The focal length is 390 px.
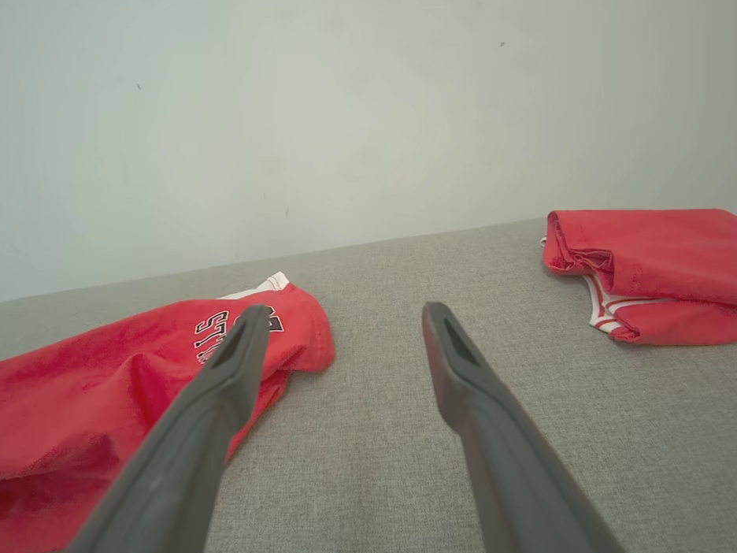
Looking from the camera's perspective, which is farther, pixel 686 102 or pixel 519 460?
pixel 686 102

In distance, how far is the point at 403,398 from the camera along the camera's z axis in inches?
9.54

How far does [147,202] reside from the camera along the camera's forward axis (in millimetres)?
679

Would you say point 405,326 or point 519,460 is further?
point 405,326

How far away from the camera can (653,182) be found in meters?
0.628

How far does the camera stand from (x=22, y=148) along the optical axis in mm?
639

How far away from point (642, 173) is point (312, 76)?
1.777 ft

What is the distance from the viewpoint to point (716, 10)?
1.659 feet

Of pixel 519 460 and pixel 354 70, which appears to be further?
pixel 354 70

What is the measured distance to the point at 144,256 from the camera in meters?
0.733

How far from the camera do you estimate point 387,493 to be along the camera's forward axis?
0.198 meters

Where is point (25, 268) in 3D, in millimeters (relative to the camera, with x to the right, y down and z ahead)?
(-709, -17, 760)

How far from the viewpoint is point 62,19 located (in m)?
0.542

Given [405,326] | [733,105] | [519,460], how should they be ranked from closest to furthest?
[519,460] → [405,326] → [733,105]

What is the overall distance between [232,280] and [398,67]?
0.391 metres

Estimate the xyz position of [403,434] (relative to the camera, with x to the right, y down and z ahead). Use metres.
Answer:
(0.020, 0.091, 0.223)

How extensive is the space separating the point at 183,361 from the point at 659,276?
12.70 inches

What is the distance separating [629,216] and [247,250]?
0.589 m

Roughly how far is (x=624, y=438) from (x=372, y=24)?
0.567 m

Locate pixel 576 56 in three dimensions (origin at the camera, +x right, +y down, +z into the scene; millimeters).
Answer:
(295, -313, 545)

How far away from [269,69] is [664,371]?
0.595 m

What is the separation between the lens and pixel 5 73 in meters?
0.580

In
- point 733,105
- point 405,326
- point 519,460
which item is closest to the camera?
point 519,460
